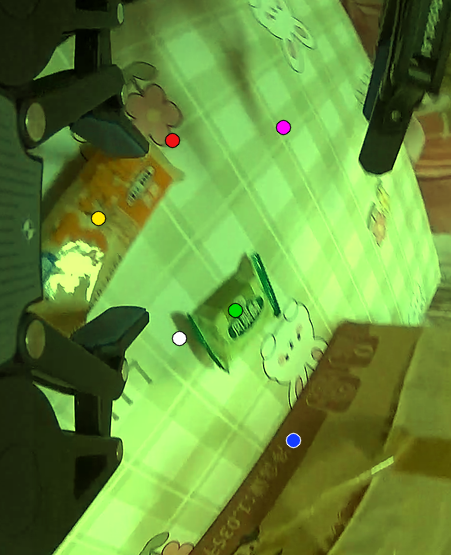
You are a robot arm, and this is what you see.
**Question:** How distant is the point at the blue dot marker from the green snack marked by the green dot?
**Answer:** 0.125 metres

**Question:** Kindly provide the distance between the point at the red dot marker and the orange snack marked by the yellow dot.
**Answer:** 0.091 metres

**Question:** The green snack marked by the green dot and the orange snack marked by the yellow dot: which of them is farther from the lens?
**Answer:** the green snack

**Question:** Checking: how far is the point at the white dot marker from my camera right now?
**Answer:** 0.223 metres

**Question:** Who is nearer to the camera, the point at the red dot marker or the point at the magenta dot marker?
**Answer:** the point at the red dot marker

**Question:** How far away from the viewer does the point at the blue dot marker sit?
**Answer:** 0.270 metres

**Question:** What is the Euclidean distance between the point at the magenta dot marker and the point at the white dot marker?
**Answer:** 0.189 metres

